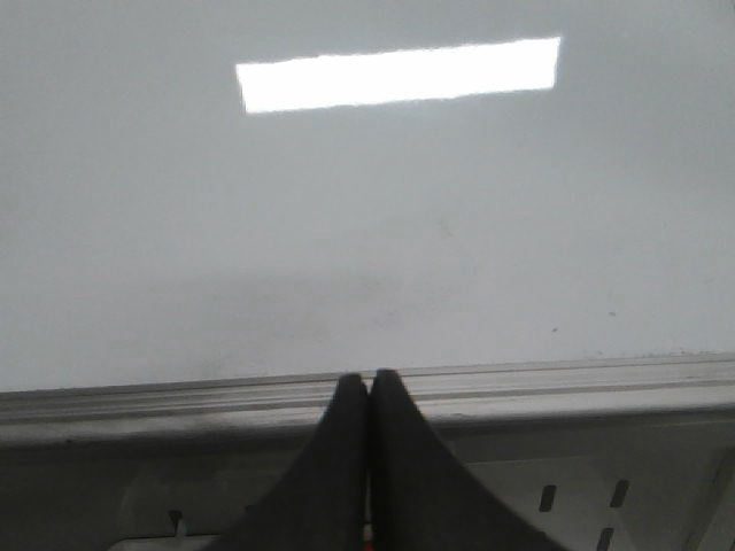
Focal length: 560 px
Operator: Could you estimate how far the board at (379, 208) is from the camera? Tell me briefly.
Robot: From the viewpoint of this photo, the board at (379, 208) is 22.1 cm away.
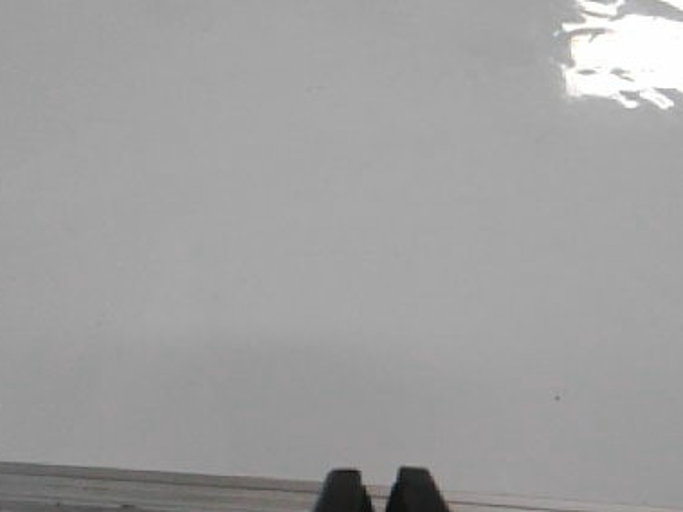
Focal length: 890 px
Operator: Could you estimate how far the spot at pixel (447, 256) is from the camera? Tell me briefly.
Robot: From the viewpoint of this photo, the spot at pixel (447, 256) is 22.2 cm away.
